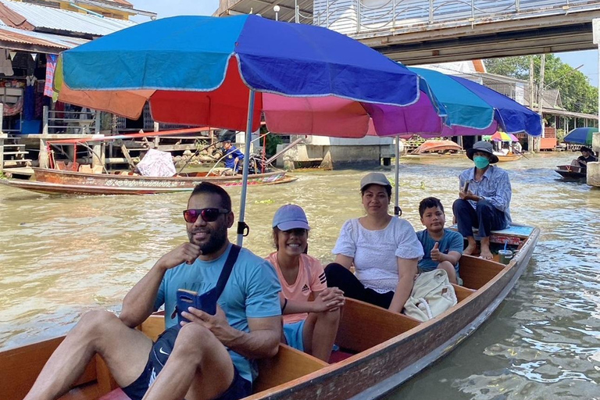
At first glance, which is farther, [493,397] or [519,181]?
[519,181]

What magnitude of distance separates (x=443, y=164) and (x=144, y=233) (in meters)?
20.6

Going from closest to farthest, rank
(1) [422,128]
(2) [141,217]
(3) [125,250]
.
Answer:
(1) [422,128], (3) [125,250], (2) [141,217]

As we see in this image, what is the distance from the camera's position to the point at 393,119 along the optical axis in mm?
5266

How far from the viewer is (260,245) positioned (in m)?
9.32

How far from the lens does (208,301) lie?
2.67m

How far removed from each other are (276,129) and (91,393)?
3.30m

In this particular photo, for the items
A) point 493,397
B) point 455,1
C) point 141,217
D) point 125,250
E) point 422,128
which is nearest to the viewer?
point 493,397

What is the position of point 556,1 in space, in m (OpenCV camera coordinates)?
(7.37, -5.69, 15.78)

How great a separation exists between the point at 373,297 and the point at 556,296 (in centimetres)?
318

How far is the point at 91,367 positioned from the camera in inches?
138

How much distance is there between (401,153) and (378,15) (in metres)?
12.5

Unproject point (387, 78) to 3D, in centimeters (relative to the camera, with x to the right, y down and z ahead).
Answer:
(54, -74, 336)

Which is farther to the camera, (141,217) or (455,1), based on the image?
(455,1)

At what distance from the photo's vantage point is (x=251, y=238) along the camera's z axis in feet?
32.6

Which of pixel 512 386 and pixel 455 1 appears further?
pixel 455 1

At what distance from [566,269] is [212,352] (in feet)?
21.6

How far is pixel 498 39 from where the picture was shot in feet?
55.6

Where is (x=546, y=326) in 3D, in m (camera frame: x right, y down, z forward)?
(2.48, 1.28, 5.54)

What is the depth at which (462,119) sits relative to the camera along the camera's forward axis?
15.9 ft

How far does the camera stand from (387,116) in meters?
5.34

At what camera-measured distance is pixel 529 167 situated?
2631cm

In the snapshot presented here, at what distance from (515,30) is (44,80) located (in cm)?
1498
